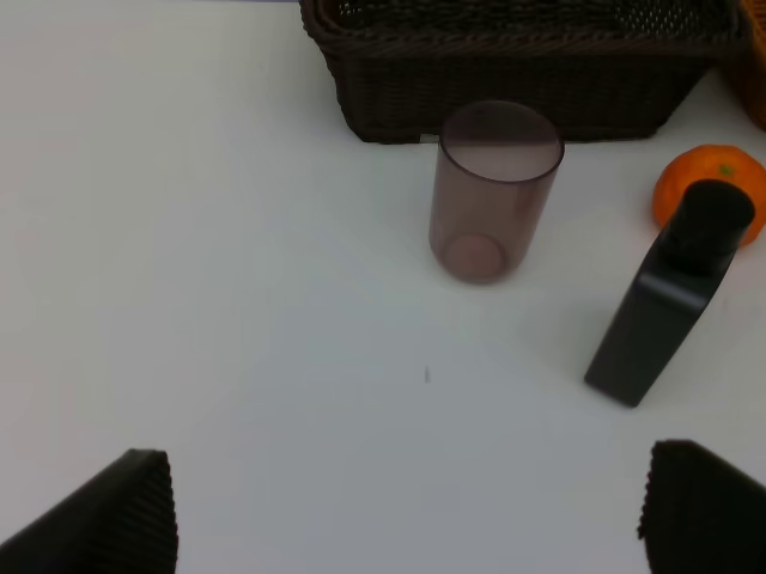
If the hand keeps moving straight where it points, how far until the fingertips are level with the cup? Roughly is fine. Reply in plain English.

272 mm ahead.

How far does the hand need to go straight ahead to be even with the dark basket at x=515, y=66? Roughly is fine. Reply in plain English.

Around 374 mm forward.

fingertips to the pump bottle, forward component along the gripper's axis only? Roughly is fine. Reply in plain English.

Approximately 208 mm.

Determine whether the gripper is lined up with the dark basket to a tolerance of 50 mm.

No

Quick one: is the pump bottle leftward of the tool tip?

No

